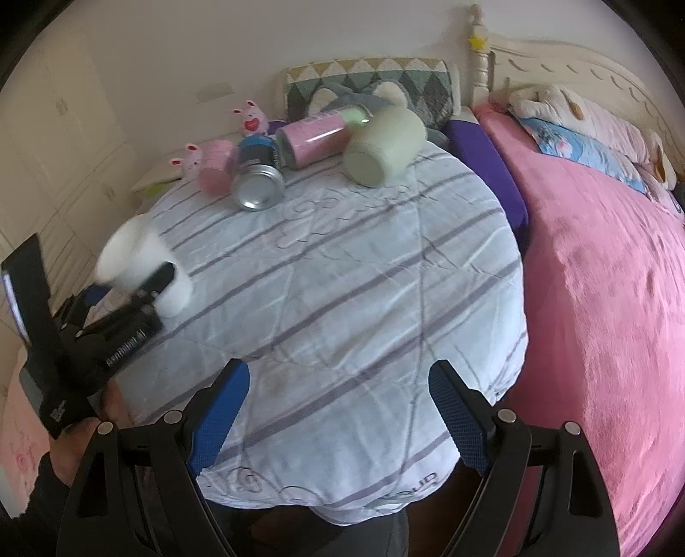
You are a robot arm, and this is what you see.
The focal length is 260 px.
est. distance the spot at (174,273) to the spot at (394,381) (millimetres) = 186
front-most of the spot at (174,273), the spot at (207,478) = spot at (207,478)
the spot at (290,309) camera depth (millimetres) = 208
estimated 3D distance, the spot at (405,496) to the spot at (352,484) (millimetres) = 55
